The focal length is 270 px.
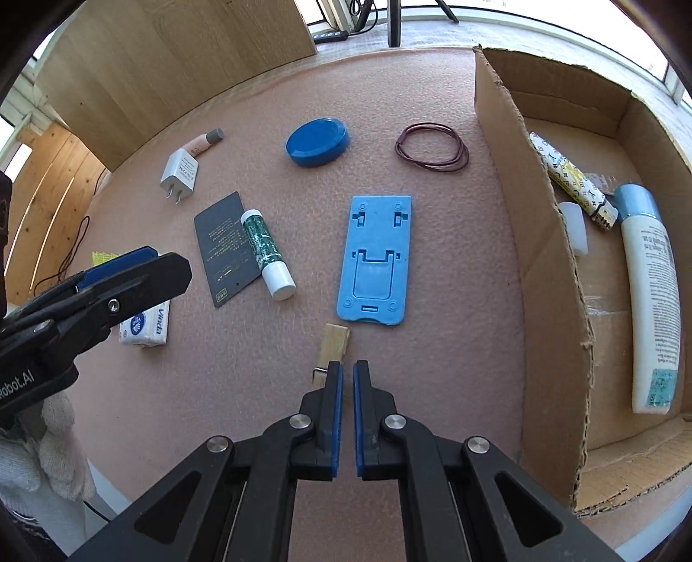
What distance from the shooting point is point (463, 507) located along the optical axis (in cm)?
5.5

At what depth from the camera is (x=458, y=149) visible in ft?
0.495

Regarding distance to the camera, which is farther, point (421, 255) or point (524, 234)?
point (421, 255)

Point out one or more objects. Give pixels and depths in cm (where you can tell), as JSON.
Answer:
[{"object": "grey cap", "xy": [216, 135], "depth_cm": 23.0}, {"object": "pale blue cap", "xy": [637, 202]}, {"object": "dark card", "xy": [221, 246], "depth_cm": 18.7}, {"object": "patterned yellow-and-white tube", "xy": [571, 177]}]

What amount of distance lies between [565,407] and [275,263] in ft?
0.518

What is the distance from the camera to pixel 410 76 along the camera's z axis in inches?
7.57

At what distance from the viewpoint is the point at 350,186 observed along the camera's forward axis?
0.169 m

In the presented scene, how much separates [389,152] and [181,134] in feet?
1.148

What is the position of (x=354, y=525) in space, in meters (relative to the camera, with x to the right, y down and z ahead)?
(0.004, 0.127, 0.111)

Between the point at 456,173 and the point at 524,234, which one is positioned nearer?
the point at 524,234

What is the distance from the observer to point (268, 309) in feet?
0.527

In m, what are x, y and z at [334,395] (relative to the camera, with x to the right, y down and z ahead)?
(-0.005, 0.036, 0.095)

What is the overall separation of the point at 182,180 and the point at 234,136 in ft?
0.256

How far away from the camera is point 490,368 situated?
11.7 centimetres

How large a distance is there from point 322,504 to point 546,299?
154mm

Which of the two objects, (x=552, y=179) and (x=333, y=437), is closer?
(x=333, y=437)

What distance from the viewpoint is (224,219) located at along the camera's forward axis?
195 mm

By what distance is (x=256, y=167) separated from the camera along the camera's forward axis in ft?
0.667
